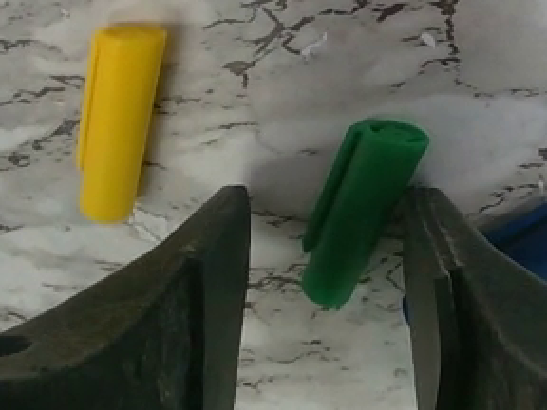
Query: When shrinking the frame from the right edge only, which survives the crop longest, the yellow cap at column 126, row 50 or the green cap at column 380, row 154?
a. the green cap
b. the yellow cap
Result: b. the yellow cap
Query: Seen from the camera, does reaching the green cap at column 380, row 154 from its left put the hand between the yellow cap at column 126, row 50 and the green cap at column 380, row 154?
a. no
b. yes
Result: b. yes
